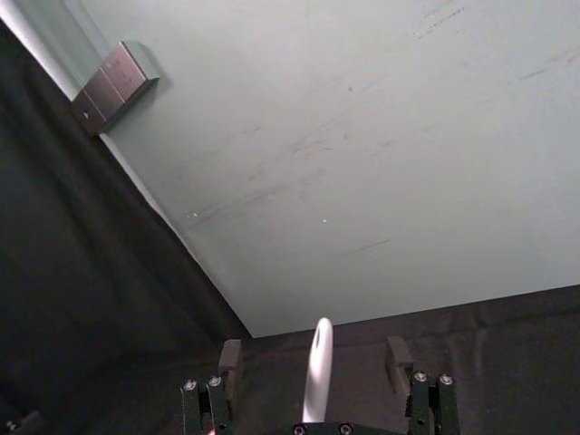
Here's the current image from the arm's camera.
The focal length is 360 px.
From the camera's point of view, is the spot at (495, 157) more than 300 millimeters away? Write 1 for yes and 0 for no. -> 1
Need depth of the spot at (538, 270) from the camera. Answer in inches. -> approximately 25.4 inches
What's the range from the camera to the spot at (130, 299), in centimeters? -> approximately 92.8 centimeters
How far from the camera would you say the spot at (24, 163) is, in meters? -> approximately 0.820 meters
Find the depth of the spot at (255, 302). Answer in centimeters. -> approximately 99.6 centimeters
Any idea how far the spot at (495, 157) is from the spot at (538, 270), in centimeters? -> approximately 23.6 centimeters
